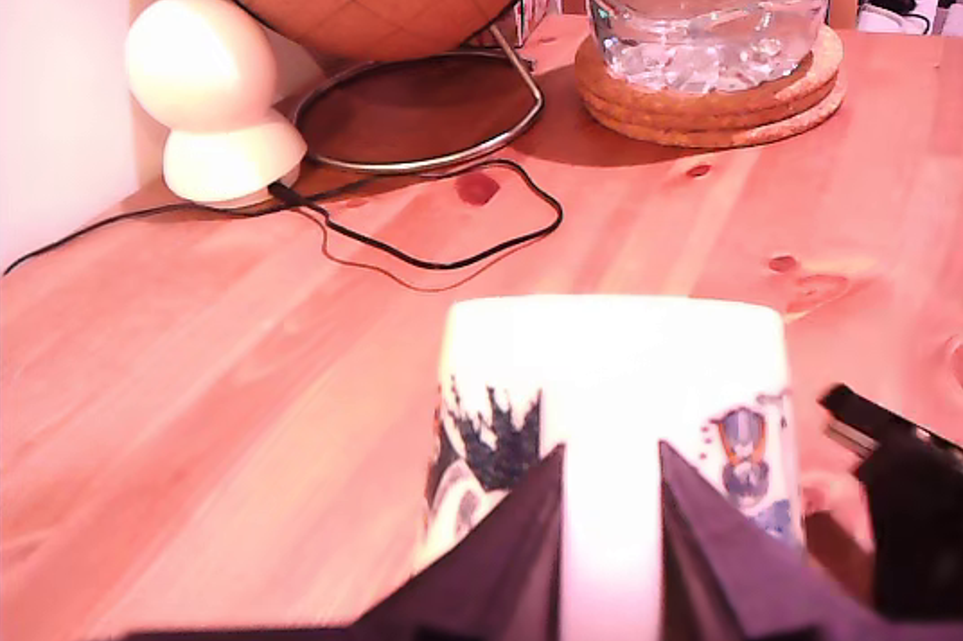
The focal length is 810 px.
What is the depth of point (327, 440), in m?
0.346
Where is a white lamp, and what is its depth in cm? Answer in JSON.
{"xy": [202, 65], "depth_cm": 45.6}
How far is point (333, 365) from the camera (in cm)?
38.5
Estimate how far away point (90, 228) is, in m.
0.502
